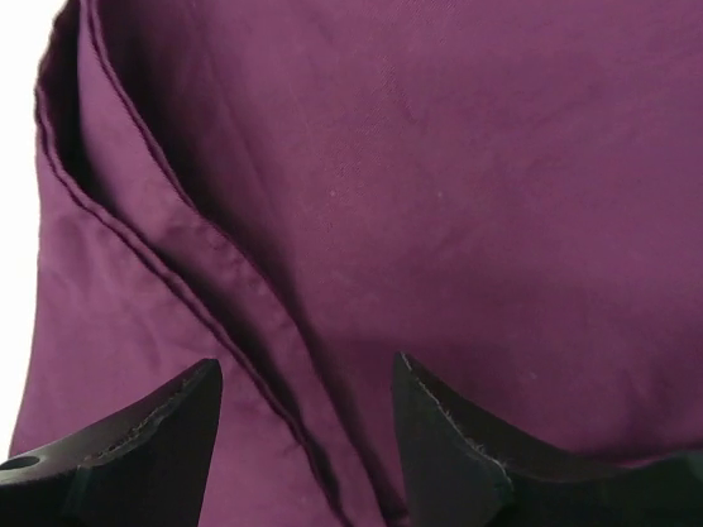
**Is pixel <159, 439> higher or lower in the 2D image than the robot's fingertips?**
lower

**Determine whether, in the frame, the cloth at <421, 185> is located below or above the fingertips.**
above

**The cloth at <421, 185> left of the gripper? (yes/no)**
no

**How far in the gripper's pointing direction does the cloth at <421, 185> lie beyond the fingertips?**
4.3 cm

